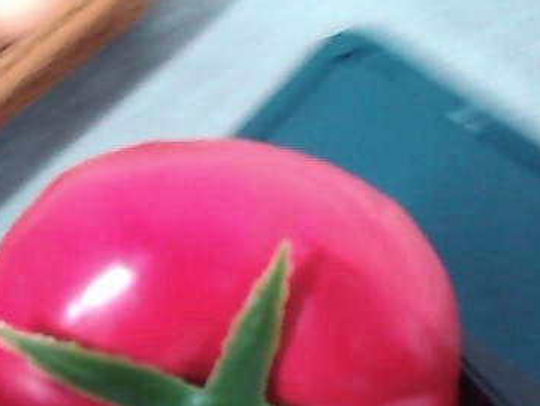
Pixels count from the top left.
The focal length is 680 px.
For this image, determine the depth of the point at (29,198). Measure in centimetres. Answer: 32.3 cm
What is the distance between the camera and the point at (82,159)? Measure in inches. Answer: 13.1 in
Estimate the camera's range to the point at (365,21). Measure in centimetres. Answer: 36.0 cm
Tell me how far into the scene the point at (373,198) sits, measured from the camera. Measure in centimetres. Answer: 10.2 cm
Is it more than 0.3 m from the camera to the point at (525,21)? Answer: Yes
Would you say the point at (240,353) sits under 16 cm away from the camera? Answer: Yes
